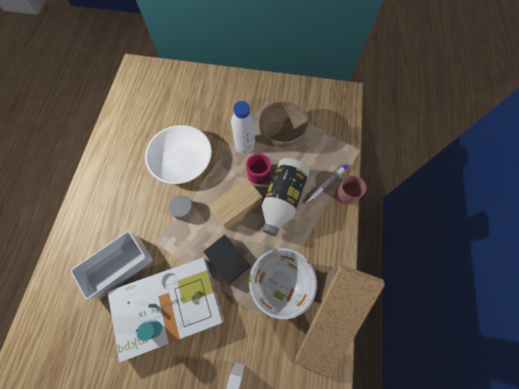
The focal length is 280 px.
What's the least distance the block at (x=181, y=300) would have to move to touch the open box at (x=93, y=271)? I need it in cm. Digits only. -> 0.6
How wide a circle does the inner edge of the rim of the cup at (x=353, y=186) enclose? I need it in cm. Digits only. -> 4.6
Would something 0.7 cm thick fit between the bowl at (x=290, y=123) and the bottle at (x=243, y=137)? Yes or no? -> yes
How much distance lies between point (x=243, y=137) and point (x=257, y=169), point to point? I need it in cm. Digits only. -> 8.3
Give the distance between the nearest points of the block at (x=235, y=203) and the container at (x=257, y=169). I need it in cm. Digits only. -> 0.8
